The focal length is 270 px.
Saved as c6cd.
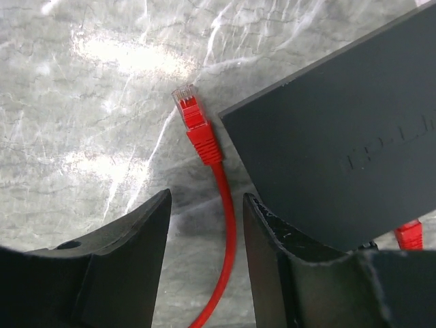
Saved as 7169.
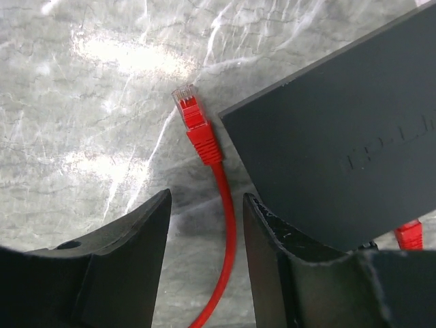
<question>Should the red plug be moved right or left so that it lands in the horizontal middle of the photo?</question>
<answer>left</answer>
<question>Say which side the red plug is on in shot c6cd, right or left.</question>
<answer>right</answer>
